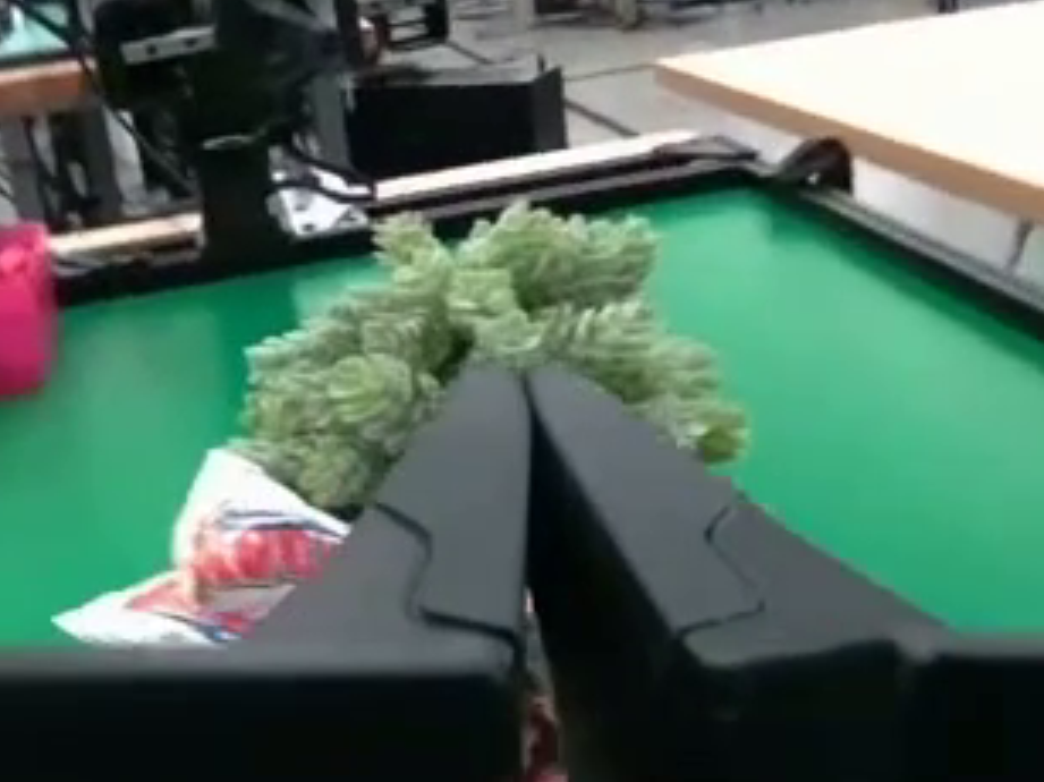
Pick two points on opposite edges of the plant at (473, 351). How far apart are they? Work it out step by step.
True span ≈ 12.2 cm
Opposite edges: (251, 382), (659, 326)
Span in pixels = √((659 − 251)² + (382 − 326)²) = 412 px
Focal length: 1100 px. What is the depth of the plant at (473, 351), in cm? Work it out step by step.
Distance = focal length × true span ÷ span in pixels = 1100 × 12.2 ÷ 412 = 32.6 cm
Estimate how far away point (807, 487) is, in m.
0.424
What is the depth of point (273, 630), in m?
0.058
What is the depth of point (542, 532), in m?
0.086
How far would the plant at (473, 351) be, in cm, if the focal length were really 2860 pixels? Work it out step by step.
Distance = focal length × true span ÷ span in pixels = 2860 × 12.2 ÷ 412 = 84.7 cm
